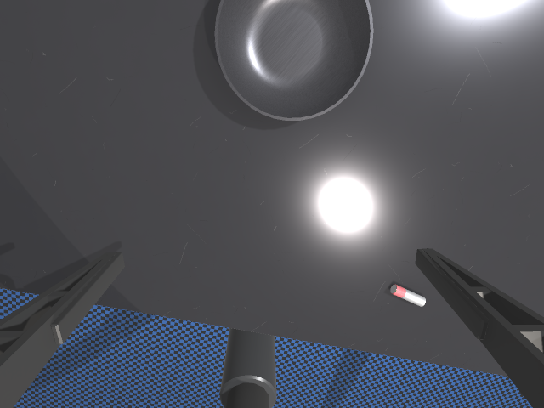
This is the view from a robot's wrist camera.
> What's the 3D distance the bowl located at (293, 53) to the battery located at (408, 295) (cm)? Tell me briefly.
Roughly 35.3 centimetres.
> Report the depth value at the battery located at (408, 295). (in cm) Tell me briefly.
Close to 46.5 centimetres.
> In this picture, how far from the camera is the bowl located at (293, 53) (cm)? Tell me briefly.
Depth: 36.4 centimetres.
> Which of the spot at pixel (224, 15) and the spot at pixel (322, 186) is at the greater distance from the camera? Tell me briefly.
That would be the spot at pixel (322, 186).
> Please report the distance between the lens and the spot at pixel (162, 380). (in cm) Tell me briefly.
I'd estimate 152.2 centimetres.
> how about the spot at pixel (165, 104), is it farther than 20 centimetres from the camera
Return a boolean.
True
> From where this photo was taken, how far away is the spot at pixel (410, 365) (cm)? Tell me briefly.
Roughly 151.4 centimetres.
